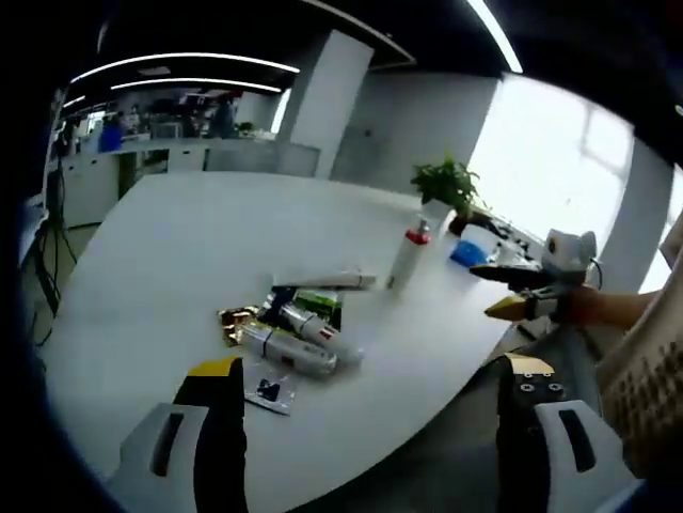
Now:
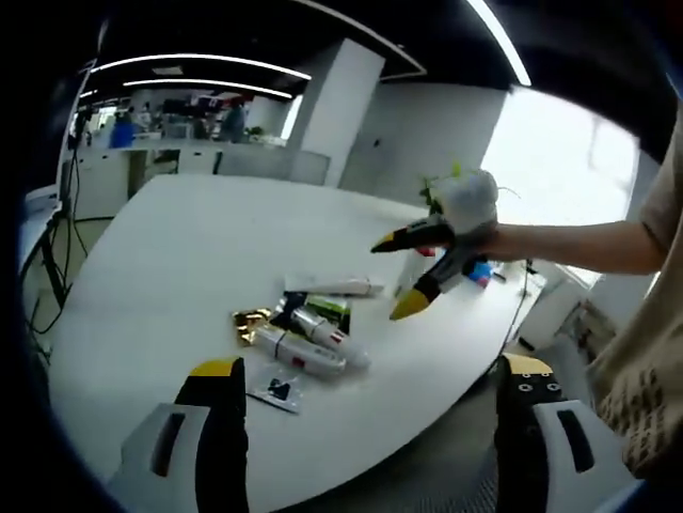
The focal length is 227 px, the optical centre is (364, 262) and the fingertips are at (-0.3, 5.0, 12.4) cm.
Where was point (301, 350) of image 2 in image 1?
[289, 348]
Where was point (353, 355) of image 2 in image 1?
[344, 351]
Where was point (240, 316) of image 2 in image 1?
[227, 315]
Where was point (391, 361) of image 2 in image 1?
[384, 356]
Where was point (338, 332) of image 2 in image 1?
[328, 328]
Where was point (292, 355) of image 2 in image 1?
[281, 353]
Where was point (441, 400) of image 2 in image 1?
[438, 396]
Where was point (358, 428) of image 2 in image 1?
[352, 428]
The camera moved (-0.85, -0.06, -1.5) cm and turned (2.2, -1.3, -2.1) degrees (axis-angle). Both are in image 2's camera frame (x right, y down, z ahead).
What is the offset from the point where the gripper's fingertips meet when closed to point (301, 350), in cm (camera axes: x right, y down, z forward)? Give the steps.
Same point in image 1: (289, 348)
Lens distortion: too large to triangulate
Estimated depth ≈ 24.2 cm
Right of the camera ≈ -7.3 cm
Down from the camera ≈ 10.1 cm
Offset = (right, down, depth) - fingertips = (-7.3, 10.1, 24.2) - (-0.3, 5.0, 12.4) = (-7.0, 5.1, 11.8) cm
Would the fingertips close on that exact spot? no
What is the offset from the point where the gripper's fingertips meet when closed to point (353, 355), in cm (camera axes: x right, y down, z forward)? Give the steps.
Same point in image 1: (344, 351)
Lens distortion: small
Corrected for the turn = (344, 351) rotated by (-2.2, 1.3, 2.1) degrees = (345, 360)
Disparity in x = 345 - 353 = -8 px, too small to triangulate
Estimated depth ≈ 26.6 cm
Right of the camera ≈ -1.4 cm
Down from the camera ≈ 11.5 cm
Offset = (right, down, depth) - fingertips = (-1.4, 11.5, 26.6) - (-0.3, 5.0, 12.4) = (-1.1, 6.5, 14.2) cm
Would the fingertips close on that exact spot? no
